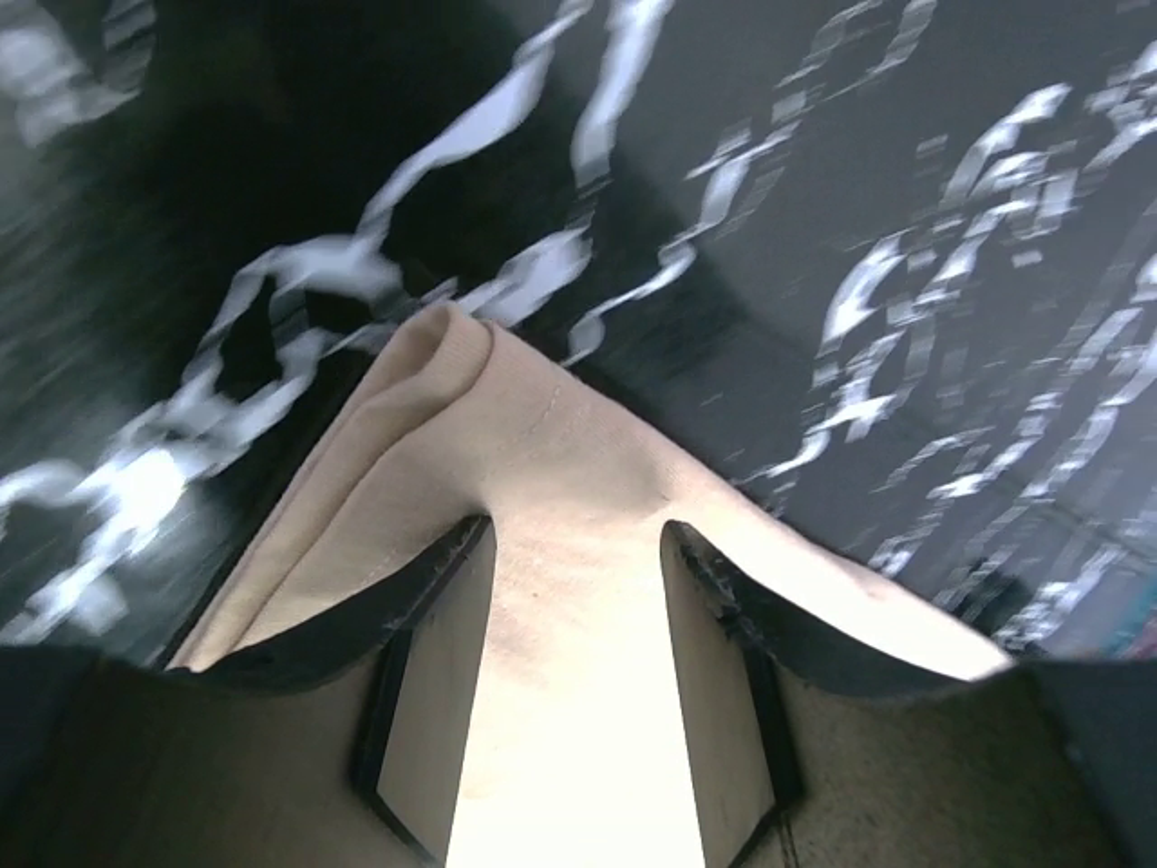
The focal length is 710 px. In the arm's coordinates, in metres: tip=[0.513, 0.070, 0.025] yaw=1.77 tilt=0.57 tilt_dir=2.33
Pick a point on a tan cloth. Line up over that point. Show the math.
Tan cloth: pixel (460, 425)
Going straight down, the gripper lands at: (555, 511)
Offset right in the image ≈ -0.020 m
Offset up in the image ≈ 0.027 m
Image right, in the arm's axes = (cos(yaw), sin(yaw)) = (cos(1.77), sin(1.77)) = (-0.198, 0.980)
Image up, in the arm's axes = (-sin(yaw), cos(yaw)) = (-0.980, -0.198)
Move = offset right * image right + offset up * image up = -0.020 * (-0.198, 0.980) + 0.027 * (-0.980, -0.198) = (-0.022, -0.025) m
Target = tip + move = (0.513, 0.070) + (-0.022, -0.025) = (0.491, 0.045) m
Distance to move = sqrt((-0.022)^2 + (-0.025)^2) = 0.033 m
Lined up before moving (within 0.02 m)? 0.033 >= 0.02, so no
